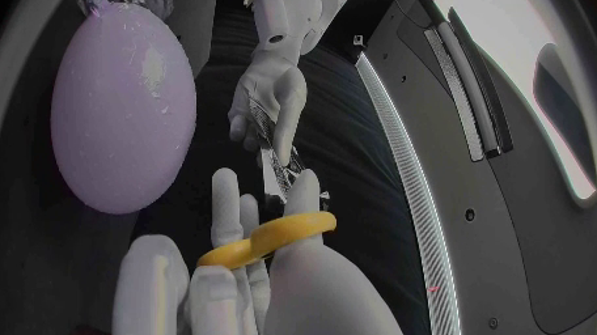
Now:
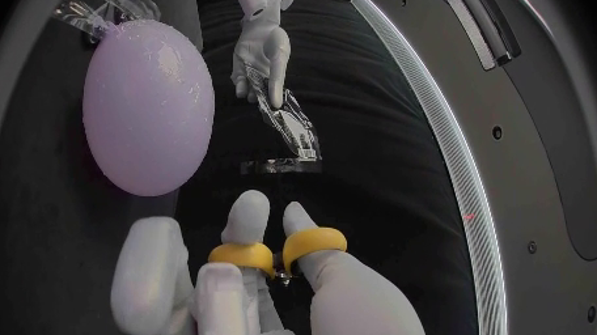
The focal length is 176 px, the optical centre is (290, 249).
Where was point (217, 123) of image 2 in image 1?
[203, 142]
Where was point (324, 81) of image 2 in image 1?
[314, 133]
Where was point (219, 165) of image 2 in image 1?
[195, 185]
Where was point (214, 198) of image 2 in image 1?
[183, 218]
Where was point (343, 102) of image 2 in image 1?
[329, 158]
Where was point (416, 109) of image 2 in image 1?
[397, 180]
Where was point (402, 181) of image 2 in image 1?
[373, 247]
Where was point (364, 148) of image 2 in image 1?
[341, 208]
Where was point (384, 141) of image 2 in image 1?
[361, 206]
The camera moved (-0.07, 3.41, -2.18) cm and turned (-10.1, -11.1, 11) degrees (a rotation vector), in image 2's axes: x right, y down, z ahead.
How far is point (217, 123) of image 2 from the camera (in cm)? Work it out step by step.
In image 1: (203, 142)
Lens distortion: too large to triangulate
Depth ≈ 79.2 cm
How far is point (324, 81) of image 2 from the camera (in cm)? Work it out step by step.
In image 1: (314, 133)
Lens distortion: too large to triangulate
Depth ≈ 95.8 cm
